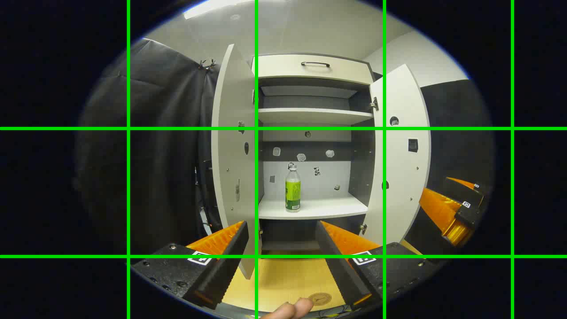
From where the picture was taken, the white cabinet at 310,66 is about 16.3 in away.
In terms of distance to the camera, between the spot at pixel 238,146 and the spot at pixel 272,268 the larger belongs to the spot at pixel 272,268.
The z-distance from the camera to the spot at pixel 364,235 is 17.6 in.
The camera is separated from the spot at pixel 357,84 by 16.8 in.
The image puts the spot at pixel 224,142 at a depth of 10.0 in.
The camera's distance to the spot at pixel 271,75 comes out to 17.0 in.
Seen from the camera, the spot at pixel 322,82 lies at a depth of 18.5 in.
